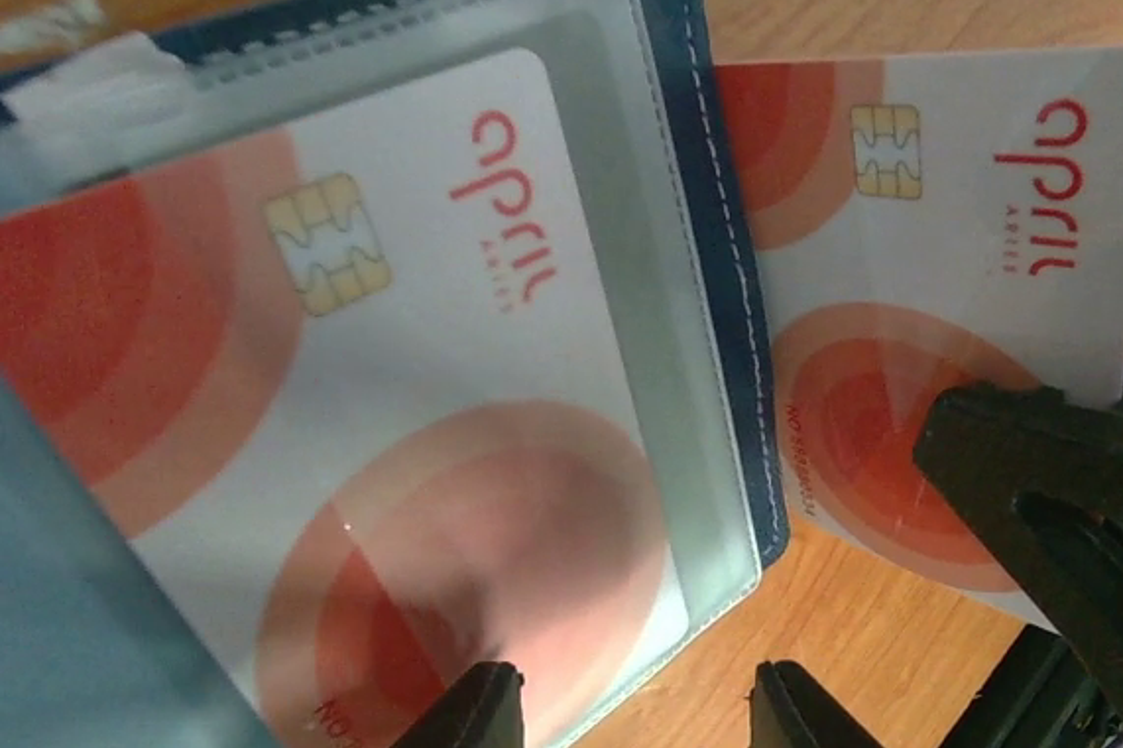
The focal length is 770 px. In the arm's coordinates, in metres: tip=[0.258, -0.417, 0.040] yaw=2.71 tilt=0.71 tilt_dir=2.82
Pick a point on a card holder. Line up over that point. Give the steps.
Card holder: pixel (610, 26)
Spot straight below the gripper: (568, 656)
Offset right in the picture ≈ 0.008 m
Offset up in the picture ≈ 0.078 m
Picture right, in the arm's axes = (cos(yaw), sin(yaw)) = (cos(2.71), sin(2.71)) = (-0.908, 0.418)
Picture up, in the arm's axes = (-sin(yaw), cos(yaw)) = (-0.418, -0.908)
Move = offset right · picture right + offset up · picture up = 0.008 · (-0.908, 0.418) + 0.078 · (-0.418, -0.908) = (-0.040, -0.067) m
New position = tip + move = (0.258, -0.417) + (-0.040, -0.067) = (0.218, -0.484) m
Length of the move = √((-0.040)² + (-0.067)²) = 0.078 m
Lined up to begin with (within 0.02 m)? 0.078 ≥ 0.02, so no
